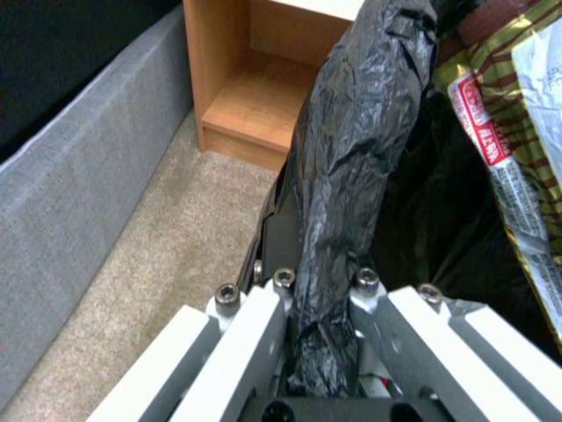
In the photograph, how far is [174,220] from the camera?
565mm

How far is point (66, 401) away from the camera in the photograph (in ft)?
1.260

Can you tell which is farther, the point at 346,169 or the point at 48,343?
the point at 48,343

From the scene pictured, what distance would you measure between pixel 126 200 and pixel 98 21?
0.739 feet

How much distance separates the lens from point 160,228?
54.9cm

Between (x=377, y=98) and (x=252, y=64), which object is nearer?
(x=377, y=98)

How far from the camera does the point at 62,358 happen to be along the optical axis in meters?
0.411

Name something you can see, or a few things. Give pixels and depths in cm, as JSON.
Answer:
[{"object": "black bin liner", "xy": [350, 153], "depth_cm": 9.4}, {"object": "red label", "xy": [485, 128], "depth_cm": 12.0}]

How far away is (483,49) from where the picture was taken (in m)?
0.113

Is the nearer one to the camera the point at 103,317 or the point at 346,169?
the point at 346,169

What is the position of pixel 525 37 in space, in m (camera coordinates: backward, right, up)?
(-0.102, 0.088, 0.046)

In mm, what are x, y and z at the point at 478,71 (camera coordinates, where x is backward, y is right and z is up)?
(-116, 81, 42)

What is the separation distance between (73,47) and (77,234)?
0.676 feet

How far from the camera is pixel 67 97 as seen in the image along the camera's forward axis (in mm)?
422

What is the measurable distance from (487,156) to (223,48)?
64.0cm

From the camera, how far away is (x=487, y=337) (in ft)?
0.230

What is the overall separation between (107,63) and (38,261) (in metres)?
0.265

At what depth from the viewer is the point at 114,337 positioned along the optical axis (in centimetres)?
43.4
